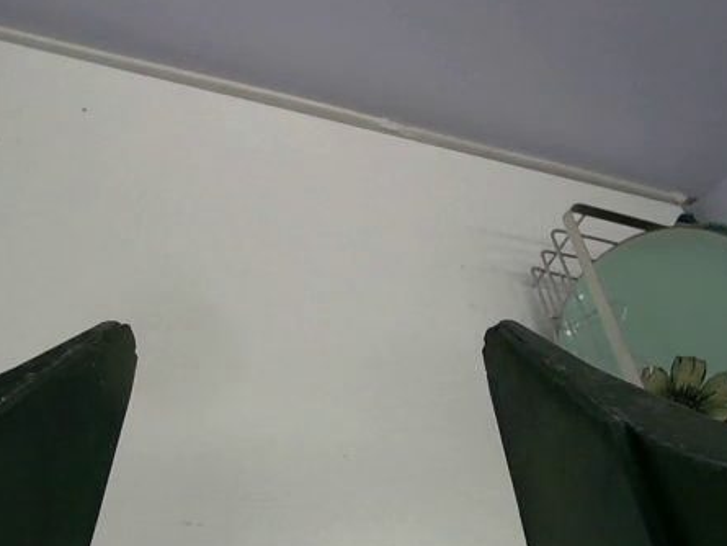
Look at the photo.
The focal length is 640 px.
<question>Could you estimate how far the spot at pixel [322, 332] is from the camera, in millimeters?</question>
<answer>548</answer>
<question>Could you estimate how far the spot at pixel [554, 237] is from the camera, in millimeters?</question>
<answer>714</answer>
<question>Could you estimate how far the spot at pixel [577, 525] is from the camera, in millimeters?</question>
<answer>99</answer>
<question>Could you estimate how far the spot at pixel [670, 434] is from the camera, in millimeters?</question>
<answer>82</answer>
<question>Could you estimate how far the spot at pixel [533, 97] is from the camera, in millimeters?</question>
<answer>809</answer>
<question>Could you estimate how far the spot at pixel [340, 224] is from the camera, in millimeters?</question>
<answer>637</answer>
